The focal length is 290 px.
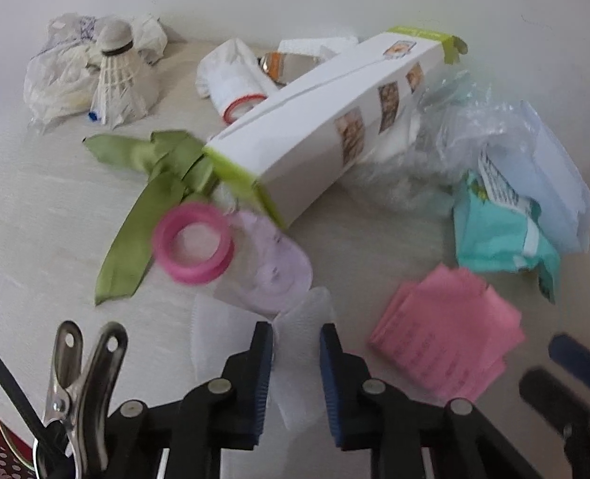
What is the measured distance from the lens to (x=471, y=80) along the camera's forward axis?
12.5 cm

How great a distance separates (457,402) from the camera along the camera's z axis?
6.2 centimetres

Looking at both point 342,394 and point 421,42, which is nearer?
point 342,394

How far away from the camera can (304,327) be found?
0.116 metres

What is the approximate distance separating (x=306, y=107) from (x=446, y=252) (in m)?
0.130

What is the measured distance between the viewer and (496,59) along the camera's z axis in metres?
0.191

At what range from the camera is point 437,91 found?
14.4 cm

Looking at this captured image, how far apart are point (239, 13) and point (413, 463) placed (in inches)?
13.25

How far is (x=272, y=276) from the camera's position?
0.509ft

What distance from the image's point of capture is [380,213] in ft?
0.598

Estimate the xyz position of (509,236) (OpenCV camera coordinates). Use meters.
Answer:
(0.128, -0.004, 0.136)

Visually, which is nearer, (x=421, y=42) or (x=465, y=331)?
(x=465, y=331)

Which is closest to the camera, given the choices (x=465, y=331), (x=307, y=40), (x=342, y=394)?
(x=342, y=394)

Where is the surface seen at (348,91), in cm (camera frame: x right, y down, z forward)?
(2.8, -7.7, 13.2)

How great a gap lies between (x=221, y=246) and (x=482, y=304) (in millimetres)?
143

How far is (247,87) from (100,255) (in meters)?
0.152

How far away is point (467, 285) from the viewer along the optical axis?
125mm

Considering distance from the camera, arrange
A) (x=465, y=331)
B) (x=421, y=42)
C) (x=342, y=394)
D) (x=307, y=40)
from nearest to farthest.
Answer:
(x=342, y=394) < (x=465, y=331) < (x=421, y=42) < (x=307, y=40)

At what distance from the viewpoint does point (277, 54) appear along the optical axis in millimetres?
220

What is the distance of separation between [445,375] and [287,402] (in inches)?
3.37

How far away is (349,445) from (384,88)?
160mm

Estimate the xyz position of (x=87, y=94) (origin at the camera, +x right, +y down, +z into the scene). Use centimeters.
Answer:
(-18.1, -13.2, 18.1)

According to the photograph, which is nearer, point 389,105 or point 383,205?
point 389,105
